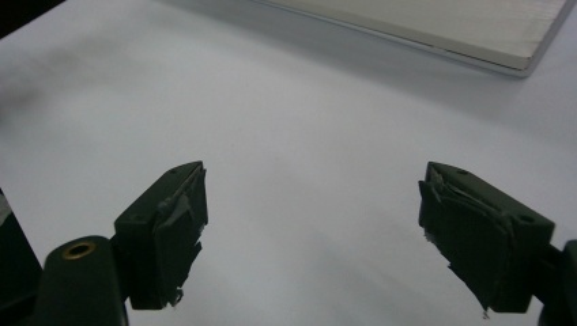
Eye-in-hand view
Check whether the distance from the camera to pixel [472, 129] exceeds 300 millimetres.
No.
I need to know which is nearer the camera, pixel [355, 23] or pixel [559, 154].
Pixel [559, 154].
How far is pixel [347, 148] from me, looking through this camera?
200 millimetres.
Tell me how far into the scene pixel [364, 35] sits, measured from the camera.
256 millimetres.
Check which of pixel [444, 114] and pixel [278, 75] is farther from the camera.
Pixel [278, 75].
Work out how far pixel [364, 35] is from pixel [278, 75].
82 millimetres.
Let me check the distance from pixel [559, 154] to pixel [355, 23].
174 millimetres.
